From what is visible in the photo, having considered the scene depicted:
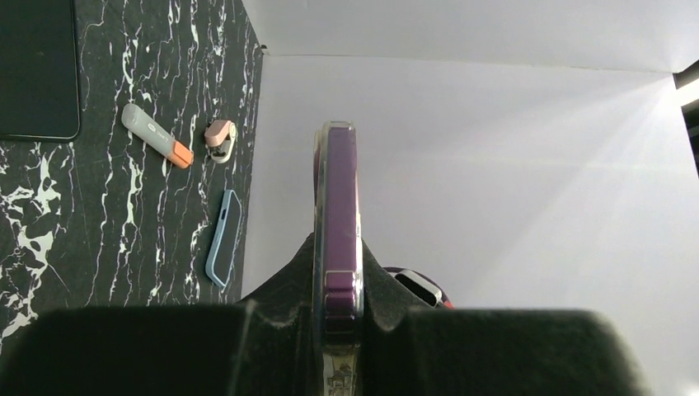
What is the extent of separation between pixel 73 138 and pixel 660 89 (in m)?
1.093

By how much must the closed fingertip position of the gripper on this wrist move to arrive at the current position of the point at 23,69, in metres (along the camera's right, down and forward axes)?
(-0.191, -0.097, 0.063)

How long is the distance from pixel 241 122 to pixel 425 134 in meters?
0.401

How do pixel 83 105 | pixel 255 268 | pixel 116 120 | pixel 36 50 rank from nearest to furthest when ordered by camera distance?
pixel 36 50 → pixel 83 105 → pixel 116 120 → pixel 255 268

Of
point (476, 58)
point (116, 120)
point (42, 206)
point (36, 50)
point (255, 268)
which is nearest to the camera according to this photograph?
point (36, 50)

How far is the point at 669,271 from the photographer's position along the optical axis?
72.9 centimetres

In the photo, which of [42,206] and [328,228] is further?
[42,206]

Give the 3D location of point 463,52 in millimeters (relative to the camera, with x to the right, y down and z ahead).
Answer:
(271, -335, 796)

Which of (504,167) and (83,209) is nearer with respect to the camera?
(83,209)

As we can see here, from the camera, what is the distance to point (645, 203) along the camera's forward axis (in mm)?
756

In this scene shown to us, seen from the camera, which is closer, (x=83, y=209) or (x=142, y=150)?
(x=83, y=209)

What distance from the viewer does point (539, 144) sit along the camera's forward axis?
2.583 ft

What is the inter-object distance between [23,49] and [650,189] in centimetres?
102.1

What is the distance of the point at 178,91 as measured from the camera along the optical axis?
0.426m

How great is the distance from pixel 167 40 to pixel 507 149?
0.688m

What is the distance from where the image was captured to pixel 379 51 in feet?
2.672

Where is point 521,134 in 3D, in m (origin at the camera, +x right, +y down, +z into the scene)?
(0.399, -0.149, 0.793)

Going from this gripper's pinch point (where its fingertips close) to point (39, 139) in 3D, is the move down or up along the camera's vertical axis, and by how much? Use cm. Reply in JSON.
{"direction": "up", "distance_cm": 5.7}

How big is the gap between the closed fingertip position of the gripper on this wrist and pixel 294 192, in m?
0.648

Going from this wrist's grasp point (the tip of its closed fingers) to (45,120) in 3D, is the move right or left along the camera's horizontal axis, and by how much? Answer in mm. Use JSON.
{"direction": "left", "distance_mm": 191}

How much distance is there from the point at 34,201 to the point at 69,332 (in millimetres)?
272

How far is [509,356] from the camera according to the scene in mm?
31

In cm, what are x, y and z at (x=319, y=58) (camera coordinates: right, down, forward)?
(-5.6, -33.8, 84.6)

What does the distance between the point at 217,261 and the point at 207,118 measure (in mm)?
213

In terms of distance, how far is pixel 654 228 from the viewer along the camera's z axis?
2.446ft

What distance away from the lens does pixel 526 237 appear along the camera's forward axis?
0.752 m

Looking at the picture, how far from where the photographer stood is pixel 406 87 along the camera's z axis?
2.708 ft
